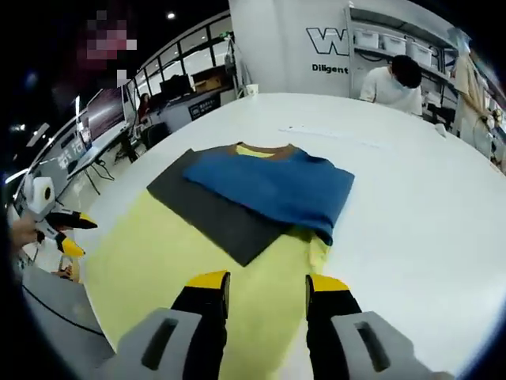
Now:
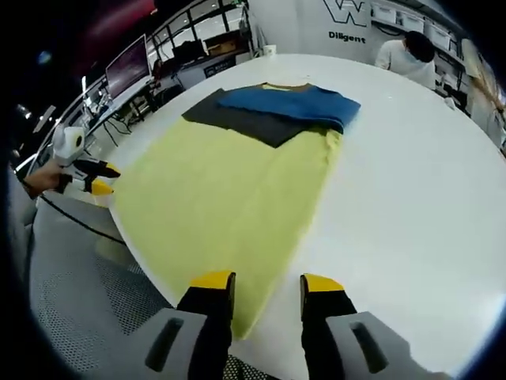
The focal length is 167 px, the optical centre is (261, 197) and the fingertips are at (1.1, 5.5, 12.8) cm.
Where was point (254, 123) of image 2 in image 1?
[219, 220]
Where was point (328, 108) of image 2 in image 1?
[313, 196]
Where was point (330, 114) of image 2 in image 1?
[316, 208]
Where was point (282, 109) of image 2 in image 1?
[255, 199]
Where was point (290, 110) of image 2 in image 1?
[265, 201]
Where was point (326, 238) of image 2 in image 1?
out of view
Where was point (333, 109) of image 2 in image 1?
[320, 197]
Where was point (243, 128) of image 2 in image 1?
[207, 227]
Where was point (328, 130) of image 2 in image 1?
[312, 235]
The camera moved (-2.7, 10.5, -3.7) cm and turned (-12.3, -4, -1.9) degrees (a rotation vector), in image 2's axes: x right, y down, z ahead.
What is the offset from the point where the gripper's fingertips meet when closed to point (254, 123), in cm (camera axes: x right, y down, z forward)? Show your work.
In image 1: (219, 220)
Lens distortion: too large to triangulate
Estimated depth: about 26.0 cm
Right of the camera: about -1.3 cm
Down from the camera: about -12.3 cm
From the fingertips = (right, down, depth) - fingertips = (-1.3, -12.3, 26.0) - (1.1, 5.5, 12.8) = (-2.4, -17.8, 13.2) cm
If I closed now, would that point be between the fingertips? no
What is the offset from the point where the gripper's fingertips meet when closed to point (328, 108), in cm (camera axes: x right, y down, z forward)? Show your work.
In image 1: (313, 196)
Lens distortion: too large to triangulate
Estimated depth: about 25.1 cm
Right of the camera: about 11.8 cm
Down from the camera: about -15.8 cm
From the fingertips = (right, down, depth) - fingertips = (11.8, -15.8, 25.1) - (1.1, 5.5, 12.8) = (10.7, -21.3, 12.3) cm
If I closed now, would that point be between the fingertips? no
